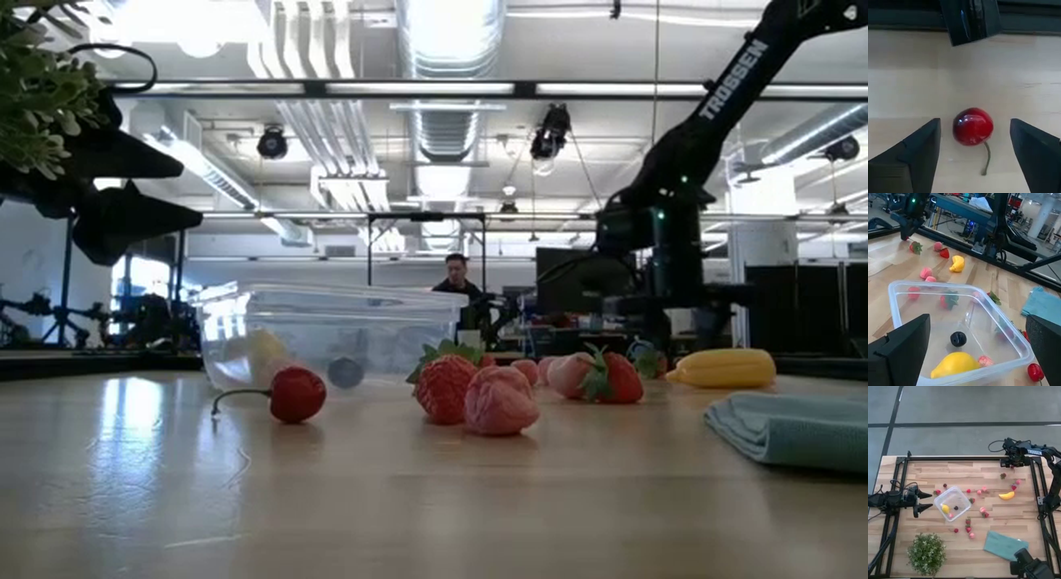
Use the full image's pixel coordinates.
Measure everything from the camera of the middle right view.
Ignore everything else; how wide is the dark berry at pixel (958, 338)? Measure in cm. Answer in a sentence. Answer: From the image, the width of the dark berry at pixel (958, 338) is estimated at 2.7 centimetres.
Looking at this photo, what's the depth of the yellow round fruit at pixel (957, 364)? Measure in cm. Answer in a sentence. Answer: The range from the camera to the yellow round fruit at pixel (957, 364) is 20.4 centimetres.
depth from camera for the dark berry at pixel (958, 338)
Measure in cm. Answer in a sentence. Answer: Seen from the camera, the dark berry at pixel (958, 338) lies at a depth of 28.8 centimetres.
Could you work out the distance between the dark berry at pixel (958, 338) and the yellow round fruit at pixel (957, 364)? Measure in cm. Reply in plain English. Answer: Straight-line distance, the dark berry at pixel (958, 338) to the yellow round fruit at pixel (957, 364): 8.4 centimetres.
